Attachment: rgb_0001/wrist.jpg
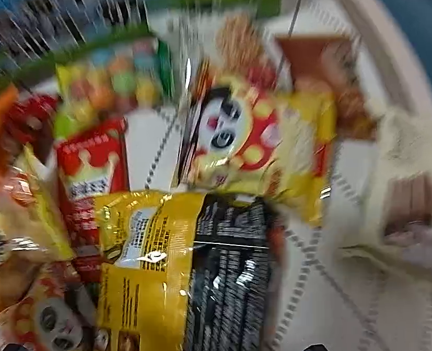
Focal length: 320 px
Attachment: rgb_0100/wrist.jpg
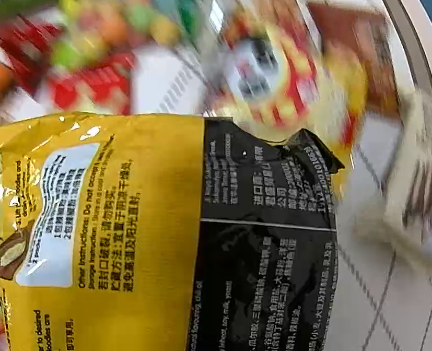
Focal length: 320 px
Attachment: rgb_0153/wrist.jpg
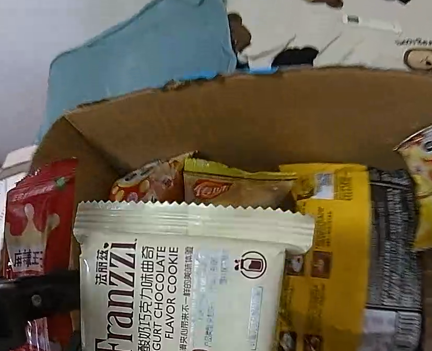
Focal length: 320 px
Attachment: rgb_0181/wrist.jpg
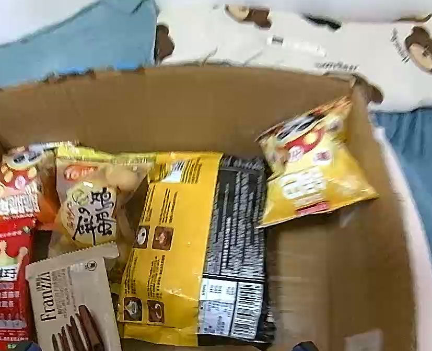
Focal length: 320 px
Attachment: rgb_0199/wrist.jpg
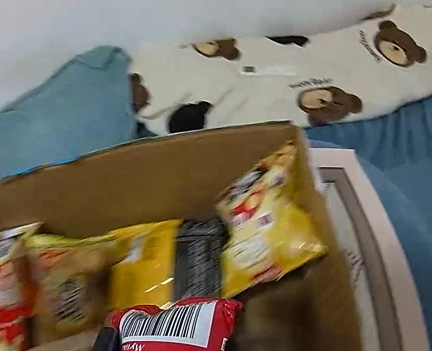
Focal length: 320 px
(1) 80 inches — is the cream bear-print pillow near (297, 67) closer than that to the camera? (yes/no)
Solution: yes
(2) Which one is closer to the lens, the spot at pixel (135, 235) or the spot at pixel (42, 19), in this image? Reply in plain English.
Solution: The spot at pixel (135, 235) and the spot at pixel (42, 19) differ in depth, and the closer of them is the spot at pixel (135, 235).
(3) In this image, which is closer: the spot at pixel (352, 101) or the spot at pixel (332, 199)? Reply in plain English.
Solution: In the comparison between the spot at pixel (352, 101) and the spot at pixel (332, 199), the closer to the camera is the spot at pixel (332, 199).
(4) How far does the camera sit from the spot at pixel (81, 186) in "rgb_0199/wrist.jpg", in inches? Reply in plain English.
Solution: The estimated depth of the spot at pixel (81, 186) in "rgb_0199/wrist.jpg" from the camera is 9.5 inches.
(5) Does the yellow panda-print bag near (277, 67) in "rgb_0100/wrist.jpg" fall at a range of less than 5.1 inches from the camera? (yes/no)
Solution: no
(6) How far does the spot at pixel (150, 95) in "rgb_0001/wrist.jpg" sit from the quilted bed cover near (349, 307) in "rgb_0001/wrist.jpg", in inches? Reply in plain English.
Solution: From the quilted bed cover near (349, 307) in "rgb_0001/wrist.jpg" to the spot at pixel (150, 95) in "rgb_0001/wrist.jpg" it is 8.5 inches.
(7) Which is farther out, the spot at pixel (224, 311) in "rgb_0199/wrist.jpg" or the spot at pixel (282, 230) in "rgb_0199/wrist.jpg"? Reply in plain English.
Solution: Of the spot at pixel (224, 311) in "rgb_0199/wrist.jpg" and the spot at pixel (282, 230) in "rgb_0199/wrist.jpg", the more distant from the viewpoint is the spot at pixel (282, 230) in "rgb_0199/wrist.jpg".
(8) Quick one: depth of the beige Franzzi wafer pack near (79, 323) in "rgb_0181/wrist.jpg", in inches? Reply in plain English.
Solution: The camera depth at the beige Franzzi wafer pack near (79, 323) in "rgb_0181/wrist.jpg" is 7.3 inches.
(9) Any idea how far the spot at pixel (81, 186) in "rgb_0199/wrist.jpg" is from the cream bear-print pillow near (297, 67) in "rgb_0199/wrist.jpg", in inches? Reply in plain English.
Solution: Measured point to point, the spot at pixel (81, 186) in "rgb_0199/wrist.jpg" and the cream bear-print pillow near (297, 67) in "rgb_0199/wrist.jpg" are 30.5 inches apart.
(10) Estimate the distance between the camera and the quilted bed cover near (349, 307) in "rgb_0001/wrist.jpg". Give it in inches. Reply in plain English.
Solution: The camera sees the quilted bed cover near (349, 307) in "rgb_0001/wrist.jpg" at a depth of 7.8 inches.
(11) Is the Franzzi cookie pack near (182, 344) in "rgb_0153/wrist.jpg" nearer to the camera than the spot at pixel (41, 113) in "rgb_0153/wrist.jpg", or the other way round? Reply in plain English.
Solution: The spot at pixel (41, 113) in "rgb_0153/wrist.jpg" and the Franzzi cookie pack near (182, 344) in "rgb_0153/wrist.jpg" differ in depth, and the closer of them is the Franzzi cookie pack near (182, 344) in "rgb_0153/wrist.jpg".
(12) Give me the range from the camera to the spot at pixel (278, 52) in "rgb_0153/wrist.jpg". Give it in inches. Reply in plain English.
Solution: Along the camera's viewing axis, the spot at pixel (278, 52) in "rgb_0153/wrist.jpg" is 30.8 inches out.
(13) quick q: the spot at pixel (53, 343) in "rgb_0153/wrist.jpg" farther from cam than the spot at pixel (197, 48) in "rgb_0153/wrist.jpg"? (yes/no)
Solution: no
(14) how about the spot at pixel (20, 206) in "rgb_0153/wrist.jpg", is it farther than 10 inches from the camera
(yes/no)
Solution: no
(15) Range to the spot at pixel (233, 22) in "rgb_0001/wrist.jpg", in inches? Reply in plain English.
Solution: In camera coordinates, the spot at pixel (233, 22) in "rgb_0001/wrist.jpg" has a depth of 10.8 inches.
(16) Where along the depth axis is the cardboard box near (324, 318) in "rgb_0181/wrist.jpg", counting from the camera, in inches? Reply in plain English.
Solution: The estimated depth of the cardboard box near (324, 318) in "rgb_0181/wrist.jpg" from the camera is 8.7 inches.
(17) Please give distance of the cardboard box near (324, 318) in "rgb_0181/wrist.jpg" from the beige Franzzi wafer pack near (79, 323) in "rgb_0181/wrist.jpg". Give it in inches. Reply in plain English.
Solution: The straight-line distance between the cardboard box near (324, 318) in "rgb_0181/wrist.jpg" and the beige Franzzi wafer pack near (79, 323) in "rgb_0181/wrist.jpg" is 7.1 inches.
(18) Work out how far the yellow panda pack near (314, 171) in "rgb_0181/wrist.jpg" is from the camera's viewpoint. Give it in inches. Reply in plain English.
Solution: The yellow panda pack near (314, 171) in "rgb_0181/wrist.jpg" has a depth from the camera of 8.0 inches.
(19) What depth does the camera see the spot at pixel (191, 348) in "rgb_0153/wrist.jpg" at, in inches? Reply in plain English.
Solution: Seen from the camera, the spot at pixel (191, 348) in "rgb_0153/wrist.jpg" lies at a depth of 3.3 inches.
